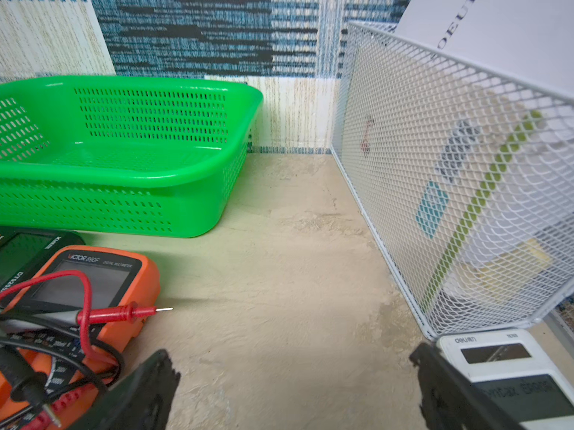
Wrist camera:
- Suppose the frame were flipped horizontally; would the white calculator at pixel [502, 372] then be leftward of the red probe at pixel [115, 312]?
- Yes.
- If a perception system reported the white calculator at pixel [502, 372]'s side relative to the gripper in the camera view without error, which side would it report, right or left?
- Right.
